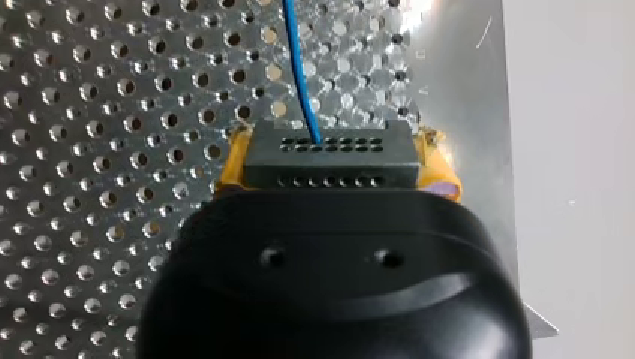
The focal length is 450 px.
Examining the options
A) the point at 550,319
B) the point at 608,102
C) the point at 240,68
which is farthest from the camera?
the point at 550,319

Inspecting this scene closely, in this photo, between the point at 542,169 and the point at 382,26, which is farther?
the point at 542,169

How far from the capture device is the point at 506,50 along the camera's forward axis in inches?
10.27

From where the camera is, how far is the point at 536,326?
29.7 cm

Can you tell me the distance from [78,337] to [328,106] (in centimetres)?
19.6

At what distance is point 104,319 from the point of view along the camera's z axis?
0.260m

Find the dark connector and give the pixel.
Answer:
(330, 154)

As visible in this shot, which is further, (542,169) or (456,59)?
(542,169)

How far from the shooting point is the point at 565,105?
0.884 ft

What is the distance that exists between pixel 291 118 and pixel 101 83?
0.341ft

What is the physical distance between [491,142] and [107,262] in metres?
0.232

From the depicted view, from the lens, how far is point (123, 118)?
247 mm

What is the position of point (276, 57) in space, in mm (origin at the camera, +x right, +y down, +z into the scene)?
(-22, -70, 248)

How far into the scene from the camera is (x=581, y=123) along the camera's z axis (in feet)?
0.892

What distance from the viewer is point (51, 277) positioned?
10.04 inches

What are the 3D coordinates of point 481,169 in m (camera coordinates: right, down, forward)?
(0.097, -0.009, 0.264)

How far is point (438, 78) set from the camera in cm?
25.6

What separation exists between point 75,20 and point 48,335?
177mm
